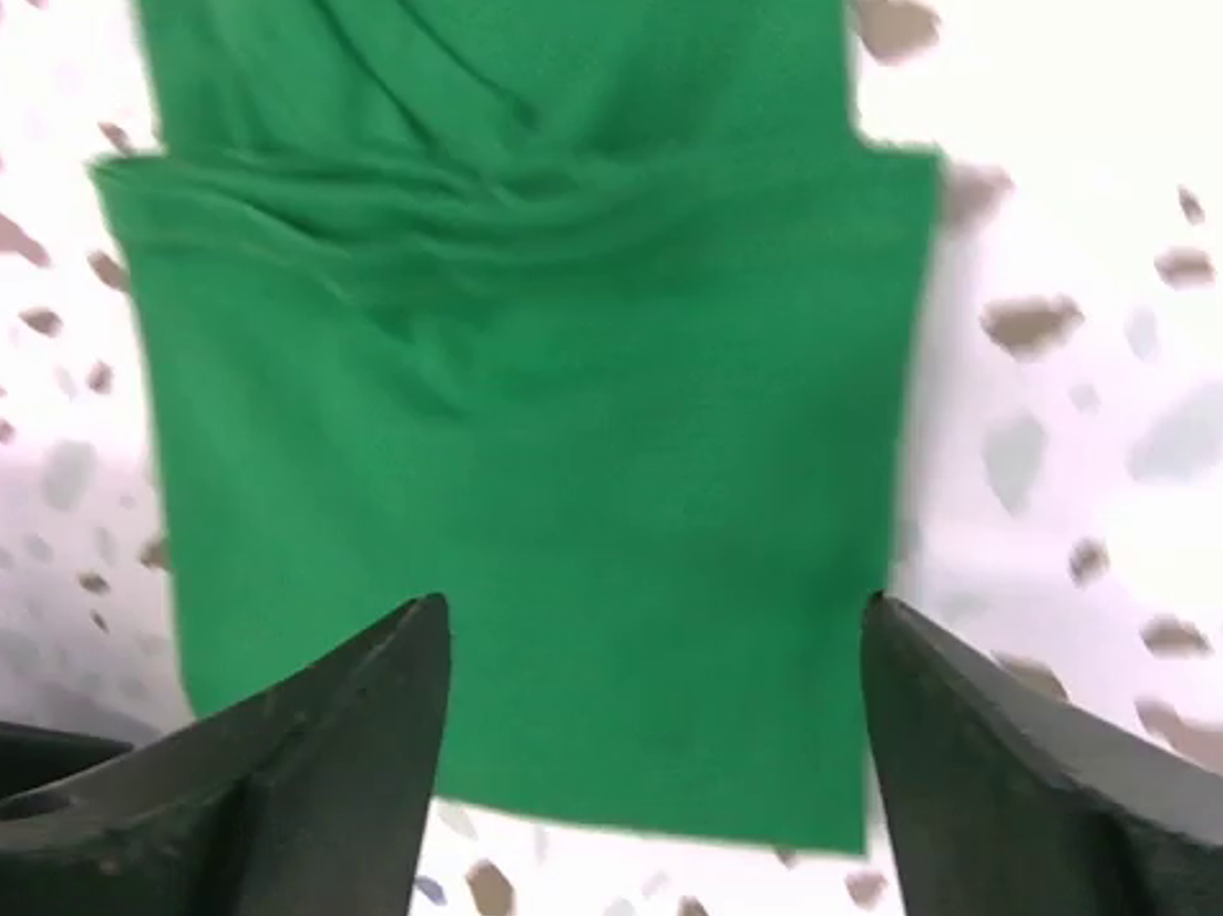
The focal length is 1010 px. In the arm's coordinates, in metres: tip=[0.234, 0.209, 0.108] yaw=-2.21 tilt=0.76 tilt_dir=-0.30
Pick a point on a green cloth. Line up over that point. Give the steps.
Green cloth: at (525, 257)
Spot straight below the gripper: (772, 519)
Offset right in the picture ≈ -0.058 m
Offset up in the picture ≈ 0.059 m
Picture right, in the arm's axes = (cos(yaw), sin(yaw)) = (cos(-2.21), sin(-2.21)) = (-0.597, -0.803)
Picture up, in the arm's axes = (-sin(yaw), cos(yaw)) = (0.803, -0.597)
Move = offset right × picture right + offset up × picture up = -0.058 × (-0.597, -0.803) + 0.059 × (0.803, -0.597) = (0.082, 0.011) m
Target = tip + move = (0.234, 0.209) + (0.082, 0.011) = (0.316, 0.220) m
Distance to move = √(0.082² + 0.011²) = 0.083 m
Lined up before the move (within 0.02 m)? 0.083 ≥ 0.02, so no
